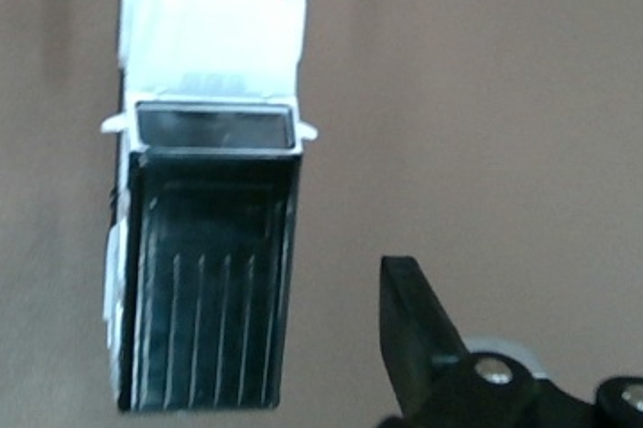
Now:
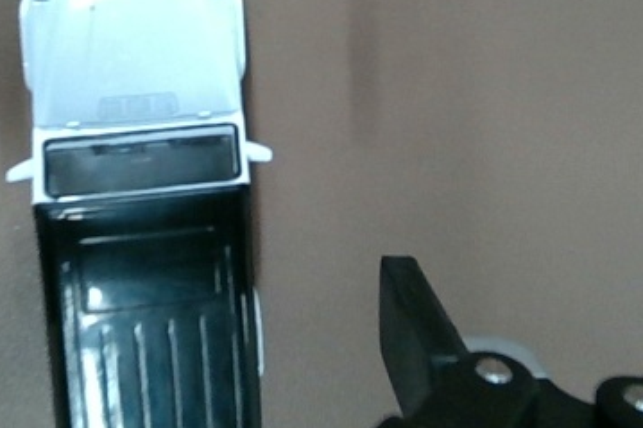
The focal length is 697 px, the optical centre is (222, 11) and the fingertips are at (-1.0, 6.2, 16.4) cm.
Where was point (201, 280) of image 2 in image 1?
[255, 227]
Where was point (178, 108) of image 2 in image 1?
[245, 88]
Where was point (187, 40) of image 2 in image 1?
[255, 31]
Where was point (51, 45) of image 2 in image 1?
[149, 25]
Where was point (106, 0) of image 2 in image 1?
out of view
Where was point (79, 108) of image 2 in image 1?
[167, 78]
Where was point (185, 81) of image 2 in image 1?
[253, 67]
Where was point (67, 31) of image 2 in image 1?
[163, 14]
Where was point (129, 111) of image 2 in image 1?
[206, 86]
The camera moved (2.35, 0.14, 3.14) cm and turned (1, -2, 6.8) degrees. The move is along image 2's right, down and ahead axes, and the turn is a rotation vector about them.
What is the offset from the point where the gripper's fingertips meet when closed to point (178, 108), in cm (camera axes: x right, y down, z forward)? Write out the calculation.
In image 1: (245, 88)
Lens distortion: small
With the camera's turn undone = (245, 88) rotated by (-1, 2, -6.8) degrees = (279, 96)
Disparity in x = 279 - 178 = 101 px
Pixels from centre = 279 - 222 = 57 px
Depth = (focal length * move right - pixels from centre * move ahead) / disparity = (697 * 2.35 - 57 * 3.14) / 101 = (1637.95 - 178.98) / 101 = 1458.97 / 101 = 14.4 cm
Right of the camera = (x - centre x) * depth / focal length = (178 - 222) * 14.4 / 697 = -0.9 cm
Down from the camera = (y - centre y) * depth / focal length = (108 - 11) * 14.4 / 697 = 2.0 cm
From the fingertips = (right, down, depth) - fingertips = (-0.9, 2.0, 14.4) - (-1.0, 6.2, 16.4) = (0.1, -4.2, -2.0) cm
If I closed now, would that point be between the fingertips? no
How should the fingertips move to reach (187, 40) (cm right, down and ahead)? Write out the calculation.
In image 1: (255, 31)
Lens distortion: small
With the camera's turn undone = (255, 31) rotated by (-1, 2, -6.8) degrees = (282, 38)
Disparity in x = 282 - 187 = 95 px
Pixels from centre = 282 - 222 = 60 px
Depth = (focal length * move right - pixels from centre * move ahead) / disparity = (697 * 2.35 - 60 * 3.14) / 95 = (1637.95 - 188.4) / 95 = 1449.55 / 95 = 15.3 cm
Right of the camera = (x - centre x) * depth / focal length = (187 - 222) * 15.3 / 697 = -0.8 cm
Down from the camera = (y - centre y) * depth / focal length = (40 - 11) * 15.3 / 697 = 0.6 cm
From the fingertips = (right, down, depth) - fingertips = (-0.8, 0.6, 15.3) - (-1.0, 6.2, 16.4) = (0.2, -5.6, -1.1) cm
If I closed now, would that point be between the fingertips? no
